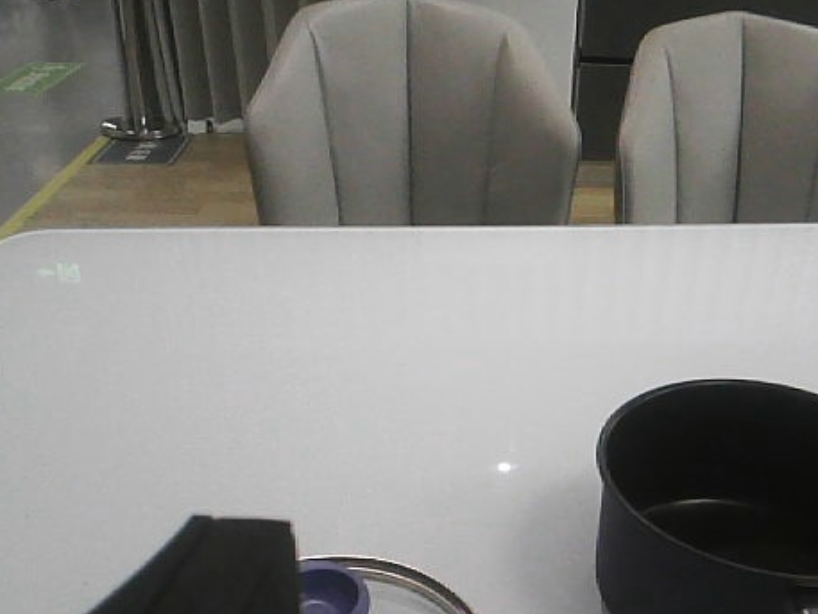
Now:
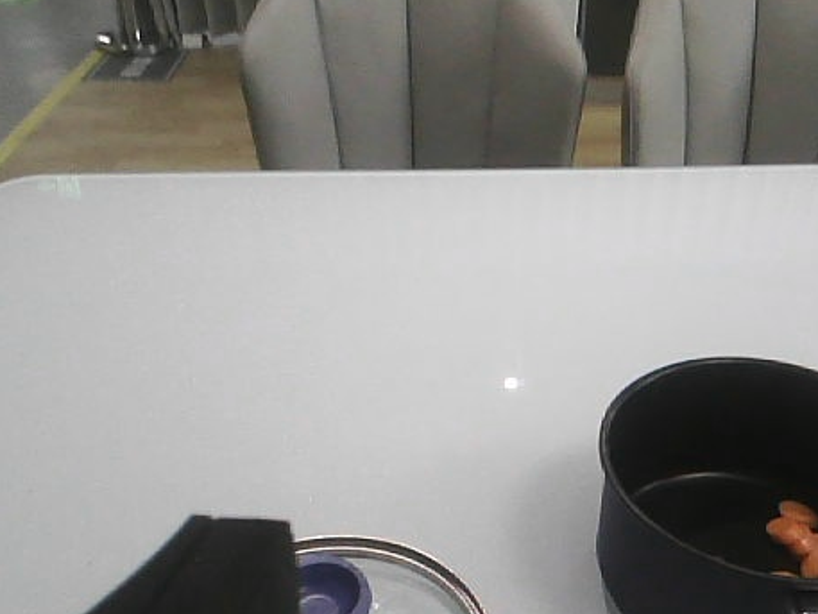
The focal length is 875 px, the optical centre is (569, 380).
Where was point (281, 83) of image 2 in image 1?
[286, 151]
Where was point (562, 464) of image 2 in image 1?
[561, 493]
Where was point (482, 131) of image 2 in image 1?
[479, 199]
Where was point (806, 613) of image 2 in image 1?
[805, 609]
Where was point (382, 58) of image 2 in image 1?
[383, 130]
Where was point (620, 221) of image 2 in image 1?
[614, 271]
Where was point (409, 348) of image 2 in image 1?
[407, 384]
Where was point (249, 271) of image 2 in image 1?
[251, 314]
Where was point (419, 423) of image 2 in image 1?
[418, 453]
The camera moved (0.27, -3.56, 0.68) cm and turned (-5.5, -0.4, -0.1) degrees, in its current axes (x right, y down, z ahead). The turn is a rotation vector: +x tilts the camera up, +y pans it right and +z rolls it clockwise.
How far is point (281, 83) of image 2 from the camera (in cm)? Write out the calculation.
Same point in image 1: (286, 151)
Lens distortion: small
Without the rotation = (286, 151) rotated by (5.5, 0.4, 0.1) degrees = (285, 59)
Parallax in y = 59 - 83 = -24 px
Pixels from centre = 59 - 380 = -321 px
Depth = (focal length × move down - pixels from centre × move ahead) / parallax = (875 × (-3.56) - (-321) × 0.68) / (-24) = (-3115 - (-218.28)) / (-24) = -2896.72 / (-24) = 120.7 cm
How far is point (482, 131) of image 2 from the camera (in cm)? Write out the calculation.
Same point in image 1: (479, 199)
Lens distortion: small
Without the rotation = (479, 199) rotated by (5.5, 0.4, 0.1) degrees = (483, 109)
Parallax in y = 109 - 131 = -22 px
Pixels from centre = 109 - 380 = -271 px
Depth = (focal length × move down - pixels from centre × move ahead) / parallax = (875 × (-3.56) - (-271) × 0.68) / (-22) = (-3115 - (-184.28)) / (-22) = -2930.72 / (-22) = 133.2 cm
